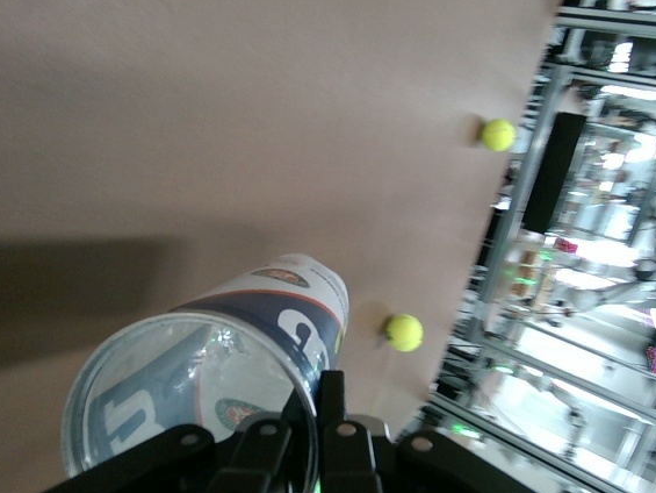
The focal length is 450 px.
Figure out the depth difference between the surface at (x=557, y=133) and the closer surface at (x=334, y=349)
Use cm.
155.2
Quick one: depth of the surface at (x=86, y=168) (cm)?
26.9
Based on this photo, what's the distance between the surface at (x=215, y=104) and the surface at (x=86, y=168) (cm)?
10.4
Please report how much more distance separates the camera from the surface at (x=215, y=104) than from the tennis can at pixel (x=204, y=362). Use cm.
12.4
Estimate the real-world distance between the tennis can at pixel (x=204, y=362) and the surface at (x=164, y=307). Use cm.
16.8
